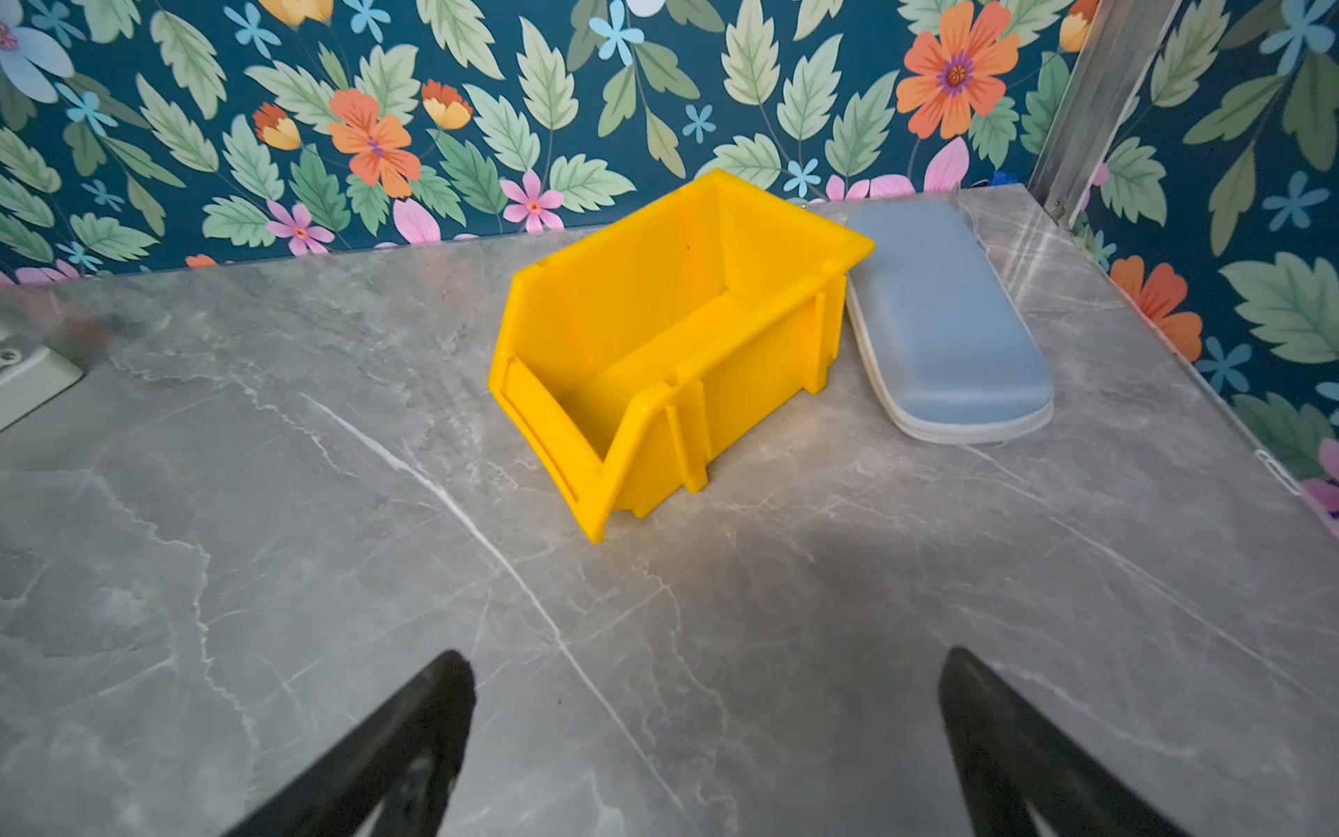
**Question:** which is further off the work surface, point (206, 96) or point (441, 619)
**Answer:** Point (206, 96) is higher.

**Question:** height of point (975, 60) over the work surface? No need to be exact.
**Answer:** Its height is 0.08m.

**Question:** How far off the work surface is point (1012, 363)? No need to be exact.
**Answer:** Its height is 0.04m.

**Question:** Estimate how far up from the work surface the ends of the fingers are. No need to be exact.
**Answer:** The tips are 0.10m up.

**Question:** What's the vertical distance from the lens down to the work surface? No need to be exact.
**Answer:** The camera is at 0.21m.

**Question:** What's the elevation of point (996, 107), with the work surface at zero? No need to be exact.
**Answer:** It's 0.04m up.

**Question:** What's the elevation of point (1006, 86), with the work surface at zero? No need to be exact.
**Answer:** Its height is 0.06m.

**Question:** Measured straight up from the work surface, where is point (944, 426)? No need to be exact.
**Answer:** Its height is 0.02m.

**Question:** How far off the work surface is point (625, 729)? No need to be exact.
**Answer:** It's 0.00m up.

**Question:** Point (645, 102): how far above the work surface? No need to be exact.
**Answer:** It's 0.08m up.

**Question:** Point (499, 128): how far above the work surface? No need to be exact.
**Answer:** It's 0.07m up.

